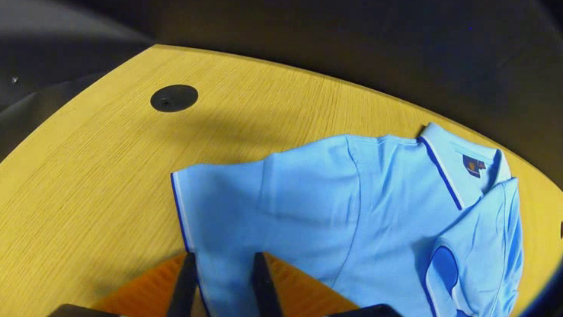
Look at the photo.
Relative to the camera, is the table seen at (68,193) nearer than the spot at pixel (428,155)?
yes
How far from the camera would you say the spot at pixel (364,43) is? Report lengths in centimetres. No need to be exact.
approximately 23 cm
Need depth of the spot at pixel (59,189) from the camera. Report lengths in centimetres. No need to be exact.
approximately 14 cm
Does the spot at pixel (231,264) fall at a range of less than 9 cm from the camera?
no
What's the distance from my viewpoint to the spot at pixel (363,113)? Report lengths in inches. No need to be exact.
approximately 10 in
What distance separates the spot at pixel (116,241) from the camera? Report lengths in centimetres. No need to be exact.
approximately 13 cm
